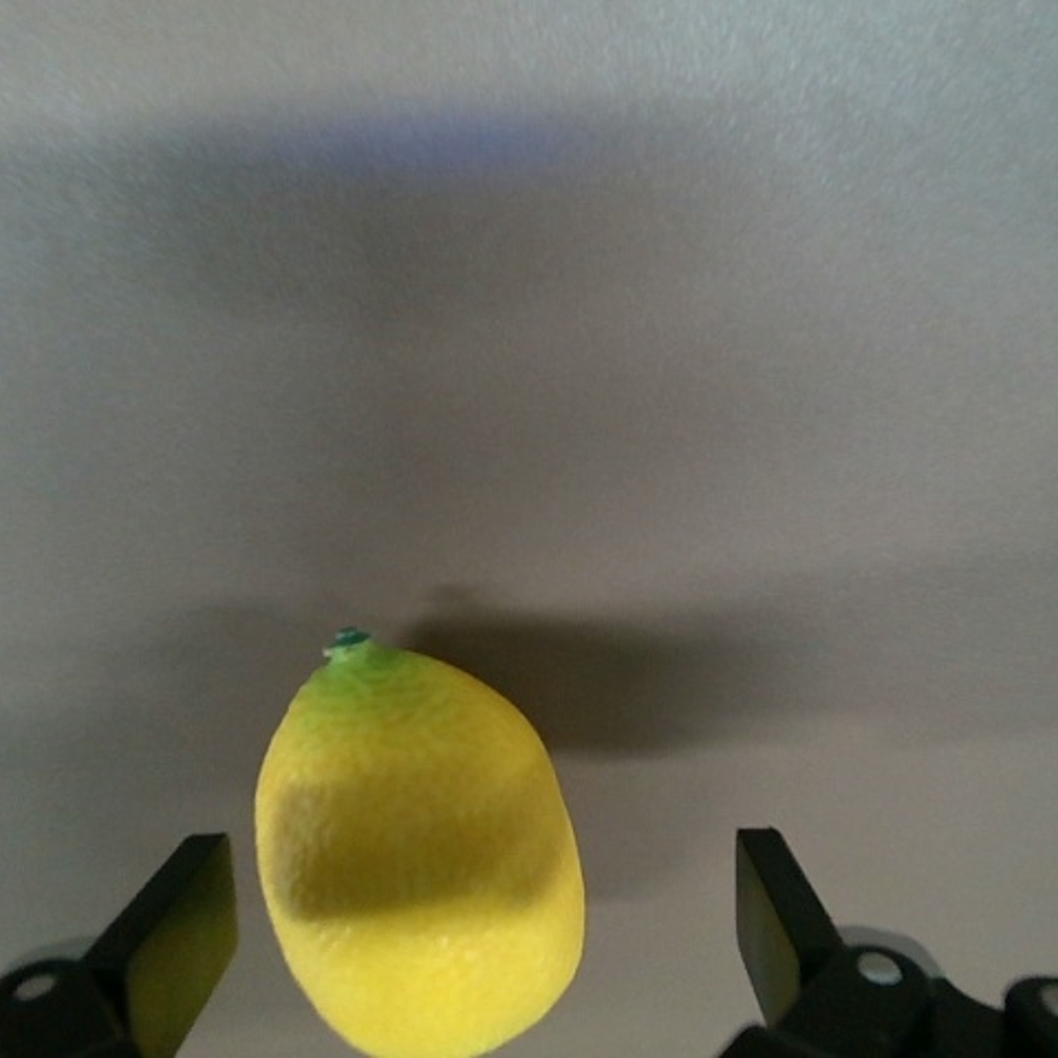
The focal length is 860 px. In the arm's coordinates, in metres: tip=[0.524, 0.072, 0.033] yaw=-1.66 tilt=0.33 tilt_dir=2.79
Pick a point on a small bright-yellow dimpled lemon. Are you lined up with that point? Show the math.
Small bright-yellow dimpled lemon: pixel (417, 862)
Spot straight below the gripper: (487, 843)
Offset right in the image ≈ -0.008 m
Offset up in the image ≈ 0.015 m, ignoring height (the point only appears below the landing spot because of the viewpoint)
Image right, in the arm's axes = (cos(yaw), sin(yaw)) = (cos(-1.66), sin(-1.66)) = (-0.089, -0.996)
Image up, in the arm's axes = (-sin(yaw), cos(yaw)) = (0.996, -0.089)
Move = offset right × image right + offset up × image up = -0.008 × (-0.089, -0.996) + 0.015 × (0.996, -0.089) = (0.016, 0.007) m
Goal = tip + move = (0.524, 0.072) + (0.016, 0.007) = (0.540, 0.079) m
Distance to move = √(0.016² + 0.007²) = 0.017 m
Lined up (within 0.02 m)? 0.017 < 0.02, so yes
